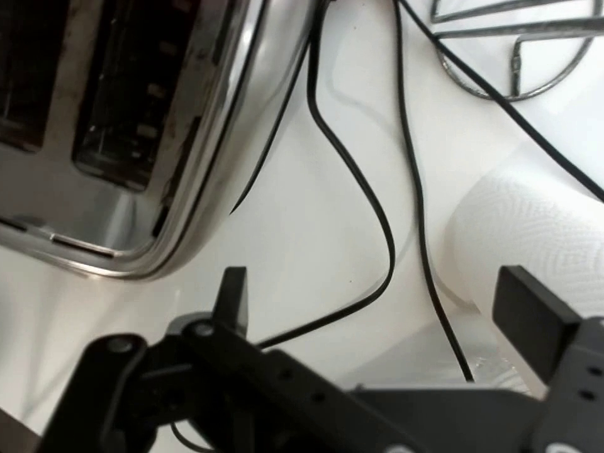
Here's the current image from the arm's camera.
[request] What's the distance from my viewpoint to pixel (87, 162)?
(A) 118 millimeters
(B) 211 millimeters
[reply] (B)
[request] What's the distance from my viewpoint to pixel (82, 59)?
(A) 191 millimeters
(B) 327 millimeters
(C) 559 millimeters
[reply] (A)
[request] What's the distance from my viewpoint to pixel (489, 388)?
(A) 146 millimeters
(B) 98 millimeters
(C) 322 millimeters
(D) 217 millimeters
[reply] (B)
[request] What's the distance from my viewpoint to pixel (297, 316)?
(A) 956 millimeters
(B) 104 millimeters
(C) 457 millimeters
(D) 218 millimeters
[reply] (C)
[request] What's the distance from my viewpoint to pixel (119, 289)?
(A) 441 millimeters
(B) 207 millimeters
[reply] (A)
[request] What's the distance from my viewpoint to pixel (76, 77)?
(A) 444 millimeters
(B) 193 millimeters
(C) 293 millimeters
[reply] (B)
